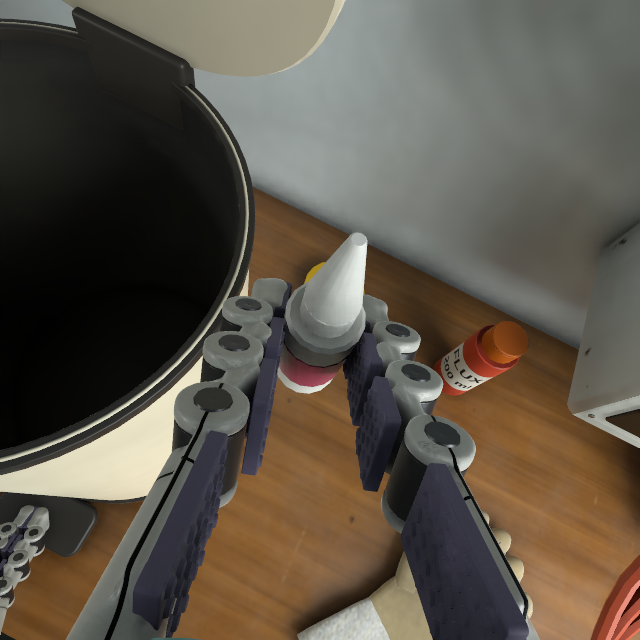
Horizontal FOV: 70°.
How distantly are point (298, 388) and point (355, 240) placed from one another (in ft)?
0.274

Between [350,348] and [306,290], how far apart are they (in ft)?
0.079

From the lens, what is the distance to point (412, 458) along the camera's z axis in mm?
94

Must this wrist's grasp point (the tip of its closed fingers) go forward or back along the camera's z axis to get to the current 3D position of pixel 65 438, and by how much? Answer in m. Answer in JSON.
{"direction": "forward", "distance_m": 0.026}

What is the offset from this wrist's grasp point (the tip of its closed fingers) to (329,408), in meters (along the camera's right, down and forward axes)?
(0.013, 0.101, 0.401)

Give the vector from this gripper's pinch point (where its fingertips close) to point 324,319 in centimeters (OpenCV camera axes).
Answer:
(0.2, -0.7, -3.3)

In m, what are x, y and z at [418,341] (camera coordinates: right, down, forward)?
(0.030, 0.006, 0.137)

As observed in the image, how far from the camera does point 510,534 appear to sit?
52.9 cm

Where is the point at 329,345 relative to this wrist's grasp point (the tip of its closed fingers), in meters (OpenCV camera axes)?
(0.004, 0.001, -0.022)

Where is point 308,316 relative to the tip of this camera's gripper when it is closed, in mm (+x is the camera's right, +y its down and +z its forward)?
(-2, -7, -28)

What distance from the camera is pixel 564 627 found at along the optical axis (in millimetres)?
500

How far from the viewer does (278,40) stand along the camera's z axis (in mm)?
187

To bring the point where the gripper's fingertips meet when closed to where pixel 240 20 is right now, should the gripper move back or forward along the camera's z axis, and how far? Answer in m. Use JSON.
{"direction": "forward", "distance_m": 0.037}

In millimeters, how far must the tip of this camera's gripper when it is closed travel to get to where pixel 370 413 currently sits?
44

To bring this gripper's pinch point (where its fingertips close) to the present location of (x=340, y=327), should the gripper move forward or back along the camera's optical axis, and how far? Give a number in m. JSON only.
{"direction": "back", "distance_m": 0.029}

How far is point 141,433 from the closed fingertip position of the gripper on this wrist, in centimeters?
12.6

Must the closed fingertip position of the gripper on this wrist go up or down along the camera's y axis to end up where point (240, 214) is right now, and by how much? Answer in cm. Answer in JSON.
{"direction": "up", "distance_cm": 6.0}

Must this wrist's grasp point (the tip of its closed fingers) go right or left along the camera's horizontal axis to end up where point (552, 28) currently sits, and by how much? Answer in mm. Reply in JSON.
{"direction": "right", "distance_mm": 178}

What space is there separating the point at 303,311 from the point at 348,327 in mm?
13

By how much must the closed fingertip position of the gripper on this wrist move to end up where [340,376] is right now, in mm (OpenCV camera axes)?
(27, 65, 419)
